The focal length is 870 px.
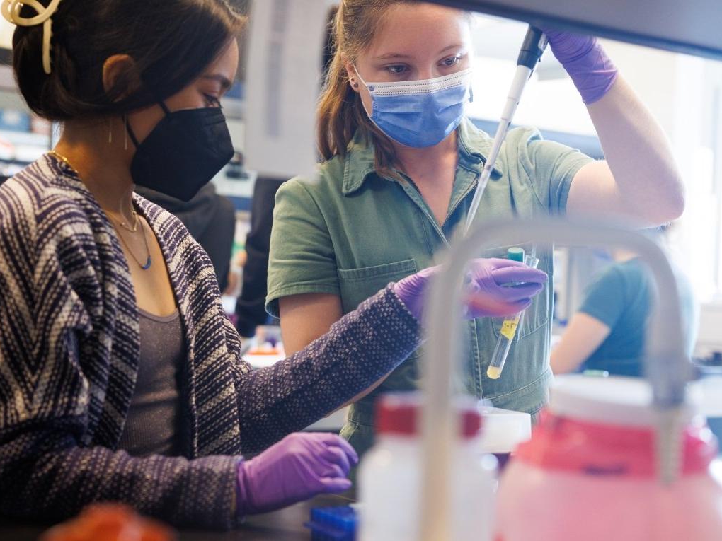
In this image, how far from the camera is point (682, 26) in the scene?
91cm

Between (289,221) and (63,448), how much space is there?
610mm

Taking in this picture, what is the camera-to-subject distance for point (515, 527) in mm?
597

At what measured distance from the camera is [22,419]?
100 cm

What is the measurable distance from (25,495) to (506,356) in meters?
0.79

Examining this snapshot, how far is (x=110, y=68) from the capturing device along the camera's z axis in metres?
1.26

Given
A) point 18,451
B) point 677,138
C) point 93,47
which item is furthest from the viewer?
point 677,138

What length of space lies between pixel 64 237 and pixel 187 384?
0.31 m

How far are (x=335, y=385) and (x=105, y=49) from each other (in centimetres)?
60

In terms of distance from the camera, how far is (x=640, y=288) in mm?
3484

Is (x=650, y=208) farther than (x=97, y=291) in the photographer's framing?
Yes

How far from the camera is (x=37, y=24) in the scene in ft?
3.96

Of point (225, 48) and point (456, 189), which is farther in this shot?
point (456, 189)

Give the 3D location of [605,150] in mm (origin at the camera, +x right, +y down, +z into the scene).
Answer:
(412, -201, 1469)

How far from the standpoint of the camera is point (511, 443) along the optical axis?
3.64 feet

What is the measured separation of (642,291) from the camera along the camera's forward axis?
3494 millimetres

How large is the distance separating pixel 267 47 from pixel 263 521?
60 centimetres

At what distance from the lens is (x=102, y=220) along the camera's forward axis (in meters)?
1.17

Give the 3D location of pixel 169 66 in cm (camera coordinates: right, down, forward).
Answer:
(-28, -30, 126)

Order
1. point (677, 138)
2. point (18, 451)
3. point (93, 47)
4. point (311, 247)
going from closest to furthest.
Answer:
point (18, 451) → point (93, 47) → point (311, 247) → point (677, 138)

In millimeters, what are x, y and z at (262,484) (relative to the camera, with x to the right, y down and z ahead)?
(-116, 252, 1019)

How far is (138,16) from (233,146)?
0.86 ft

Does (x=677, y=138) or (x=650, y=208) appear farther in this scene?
(x=677, y=138)
